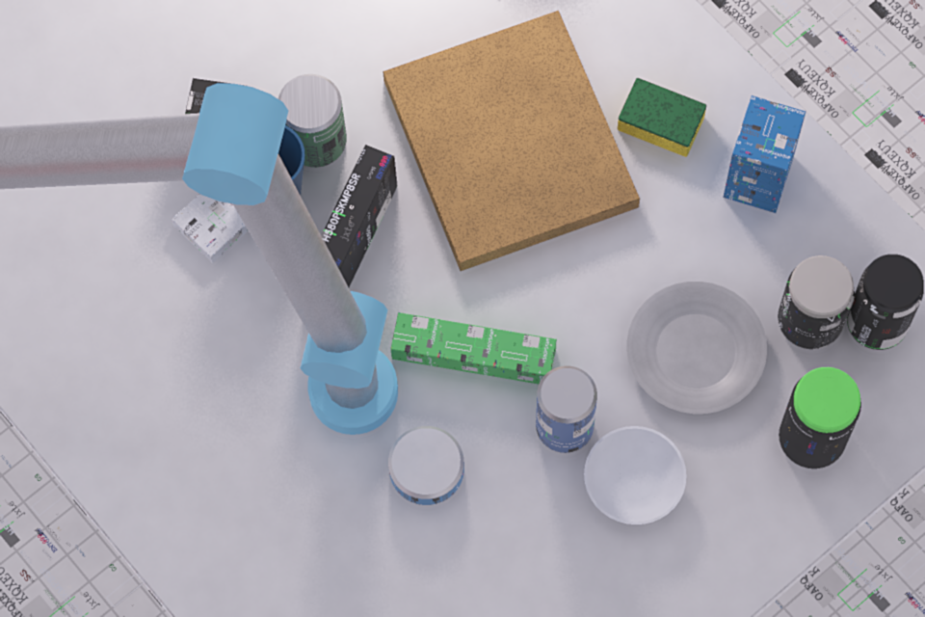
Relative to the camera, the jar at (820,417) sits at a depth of 2.75m.
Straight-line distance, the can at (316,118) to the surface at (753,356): 0.57m.
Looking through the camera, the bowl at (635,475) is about 2.88m away.
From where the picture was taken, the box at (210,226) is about 2.97m away.
